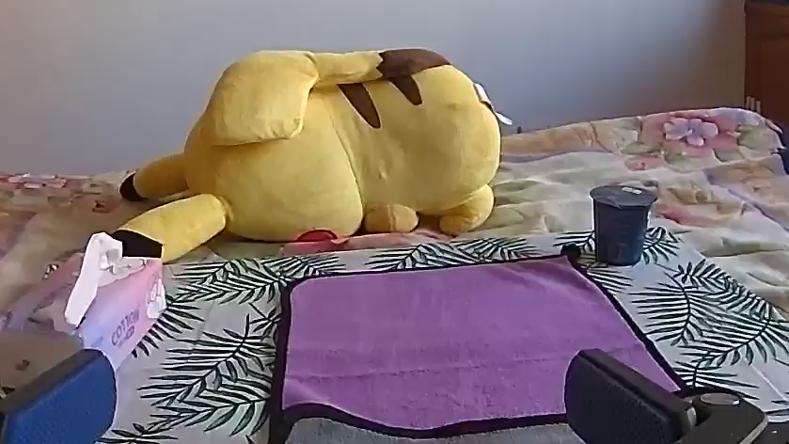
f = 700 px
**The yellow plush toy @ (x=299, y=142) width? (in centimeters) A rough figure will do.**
20 cm

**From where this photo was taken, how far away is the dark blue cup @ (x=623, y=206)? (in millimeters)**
612 mm

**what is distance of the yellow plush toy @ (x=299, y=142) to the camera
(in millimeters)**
762 mm

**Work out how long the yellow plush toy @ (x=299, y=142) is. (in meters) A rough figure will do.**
0.44 m

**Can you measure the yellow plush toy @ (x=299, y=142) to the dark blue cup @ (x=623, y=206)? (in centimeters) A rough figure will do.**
35 cm

